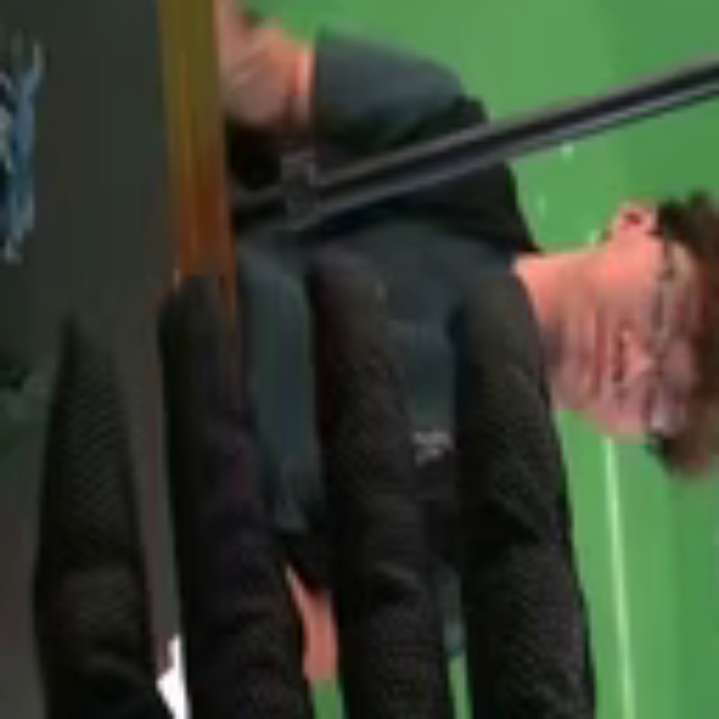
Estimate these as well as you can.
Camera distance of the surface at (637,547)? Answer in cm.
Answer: About 136.2 cm.
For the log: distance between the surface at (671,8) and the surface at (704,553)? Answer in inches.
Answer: About 25.9 in.
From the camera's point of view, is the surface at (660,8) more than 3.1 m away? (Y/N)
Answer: N.
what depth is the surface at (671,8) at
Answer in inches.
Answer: About 55.9 in.
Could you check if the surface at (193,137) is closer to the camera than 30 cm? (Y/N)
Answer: N.
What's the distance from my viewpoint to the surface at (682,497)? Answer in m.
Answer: About 1.361 m.
